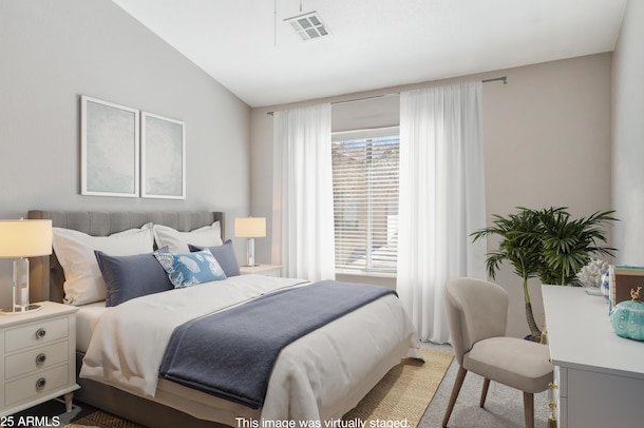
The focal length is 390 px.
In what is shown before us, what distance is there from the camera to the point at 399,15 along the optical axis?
3.15 m

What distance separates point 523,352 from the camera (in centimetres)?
211

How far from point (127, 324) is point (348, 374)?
134 cm

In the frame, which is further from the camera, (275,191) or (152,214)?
(275,191)

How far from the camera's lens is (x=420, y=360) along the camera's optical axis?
3.34m

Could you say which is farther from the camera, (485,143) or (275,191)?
(275,191)

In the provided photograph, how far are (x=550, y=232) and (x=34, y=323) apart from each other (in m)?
3.51

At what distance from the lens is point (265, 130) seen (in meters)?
5.03

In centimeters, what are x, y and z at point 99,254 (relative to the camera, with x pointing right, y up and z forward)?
(-161, -29, 284)

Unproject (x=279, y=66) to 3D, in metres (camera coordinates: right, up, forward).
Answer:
(-0.45, 1.54, 4.11)

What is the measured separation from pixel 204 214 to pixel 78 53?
182 centimetres

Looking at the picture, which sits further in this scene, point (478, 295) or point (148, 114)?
point (148, 114)

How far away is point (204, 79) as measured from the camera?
172 inches

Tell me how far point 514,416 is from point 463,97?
9.19ft

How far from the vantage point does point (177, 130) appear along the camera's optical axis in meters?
4.06

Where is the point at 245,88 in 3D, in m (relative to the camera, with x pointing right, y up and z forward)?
(-0.90, 1.49, 4.65)

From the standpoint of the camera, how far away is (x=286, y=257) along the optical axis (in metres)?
4.74

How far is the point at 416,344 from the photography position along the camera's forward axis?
3280 mm

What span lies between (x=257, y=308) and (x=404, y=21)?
2.54 meters

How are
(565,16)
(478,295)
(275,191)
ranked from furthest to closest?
1. (275,191)
2. (565,16)
3. (478,295)

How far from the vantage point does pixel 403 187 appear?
4.09 metres

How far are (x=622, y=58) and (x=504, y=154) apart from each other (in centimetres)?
113

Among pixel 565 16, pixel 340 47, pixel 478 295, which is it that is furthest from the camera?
pixel 340 47
